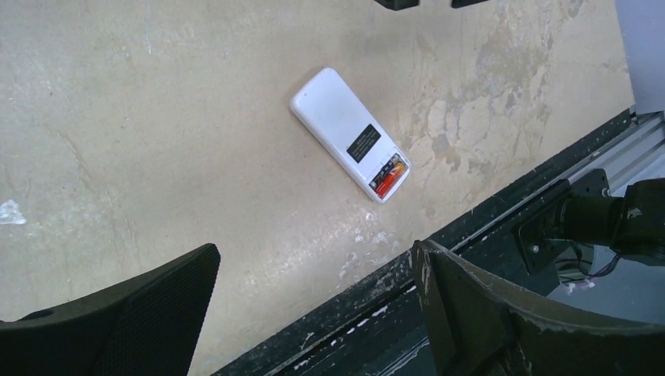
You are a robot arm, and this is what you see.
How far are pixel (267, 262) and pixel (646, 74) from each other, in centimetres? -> 67.4 cm
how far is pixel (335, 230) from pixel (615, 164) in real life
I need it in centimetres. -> 47.8 cm
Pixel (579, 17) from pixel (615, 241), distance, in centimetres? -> 32.1 cm
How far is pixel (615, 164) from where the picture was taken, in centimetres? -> 51.3 cm
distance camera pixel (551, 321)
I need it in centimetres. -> 6.2 cm
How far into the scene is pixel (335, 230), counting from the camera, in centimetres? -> 32.3 cm
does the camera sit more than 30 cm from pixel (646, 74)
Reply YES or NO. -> YES
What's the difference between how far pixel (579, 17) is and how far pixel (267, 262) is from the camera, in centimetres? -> 17.5 cm
